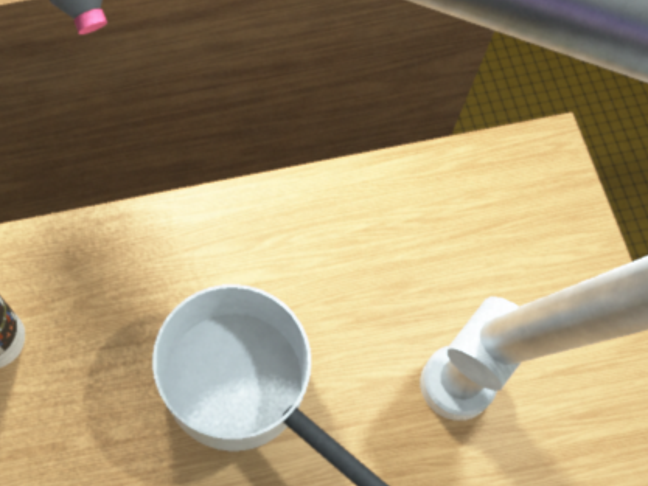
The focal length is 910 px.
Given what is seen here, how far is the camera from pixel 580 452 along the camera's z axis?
3.494ft

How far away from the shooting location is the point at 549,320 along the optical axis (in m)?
0.757

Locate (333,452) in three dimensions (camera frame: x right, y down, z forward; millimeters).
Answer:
(8, 213, 938)

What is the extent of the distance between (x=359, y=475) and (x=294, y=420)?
87mm

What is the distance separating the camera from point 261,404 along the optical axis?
3.453 feet

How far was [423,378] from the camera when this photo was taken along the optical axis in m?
1.057

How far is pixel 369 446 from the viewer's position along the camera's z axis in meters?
1.049

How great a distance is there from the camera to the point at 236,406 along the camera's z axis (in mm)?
1049

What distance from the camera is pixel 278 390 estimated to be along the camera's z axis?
106.0cm

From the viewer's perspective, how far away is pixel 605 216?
1176 millimetres

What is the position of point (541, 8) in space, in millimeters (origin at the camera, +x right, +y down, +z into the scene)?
(107, -117, 472)

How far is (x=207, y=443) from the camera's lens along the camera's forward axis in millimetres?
1012

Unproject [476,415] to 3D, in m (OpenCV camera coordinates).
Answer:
(0.168, 0.193, 1.058)
